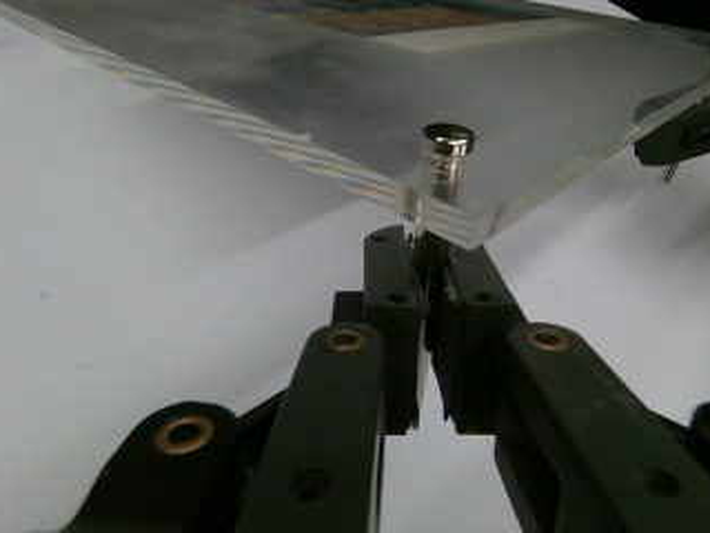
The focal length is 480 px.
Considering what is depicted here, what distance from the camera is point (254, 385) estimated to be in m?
0.175

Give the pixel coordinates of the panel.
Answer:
[249, 76]

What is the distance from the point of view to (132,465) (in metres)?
0.055

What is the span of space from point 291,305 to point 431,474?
8.3 centimetres

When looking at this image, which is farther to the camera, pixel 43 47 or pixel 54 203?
pixel 43 47

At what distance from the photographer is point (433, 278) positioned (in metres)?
0.095

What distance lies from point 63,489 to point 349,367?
0.127m

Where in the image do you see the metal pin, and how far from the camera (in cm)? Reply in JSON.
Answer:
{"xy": [444, 152], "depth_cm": 8.2}

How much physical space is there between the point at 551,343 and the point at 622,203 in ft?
0.813

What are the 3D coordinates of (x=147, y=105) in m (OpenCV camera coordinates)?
(-0.108, -0.084, 0.259)

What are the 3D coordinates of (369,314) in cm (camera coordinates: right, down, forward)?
(0.3, 0.8, 8.1)

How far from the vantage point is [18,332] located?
17.5cm

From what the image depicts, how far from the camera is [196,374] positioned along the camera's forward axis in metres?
0.175

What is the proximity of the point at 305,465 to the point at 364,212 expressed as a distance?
7.54 inches

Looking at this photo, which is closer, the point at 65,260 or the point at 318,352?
the point at 318,352

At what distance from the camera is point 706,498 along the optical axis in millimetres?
44

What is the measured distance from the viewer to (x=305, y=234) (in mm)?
222

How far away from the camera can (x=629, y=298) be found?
230 millimetres

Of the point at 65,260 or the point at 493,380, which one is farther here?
the point at 65,260
